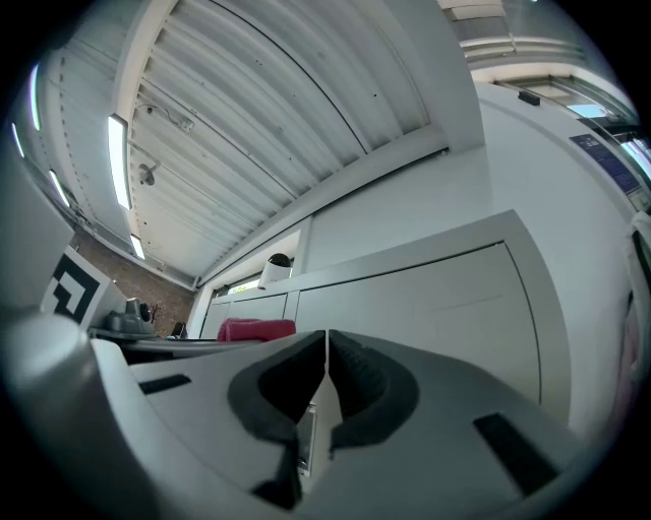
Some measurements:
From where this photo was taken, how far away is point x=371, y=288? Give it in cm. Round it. It's 16cm away.
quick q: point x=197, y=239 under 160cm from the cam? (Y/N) N
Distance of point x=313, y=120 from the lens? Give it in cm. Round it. It's roughly 80cm from the lens.
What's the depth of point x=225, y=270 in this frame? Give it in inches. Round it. That's 90in.
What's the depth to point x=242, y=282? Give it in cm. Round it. The depth is 233cm.
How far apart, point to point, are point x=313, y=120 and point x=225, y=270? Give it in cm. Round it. Just about 244cm.
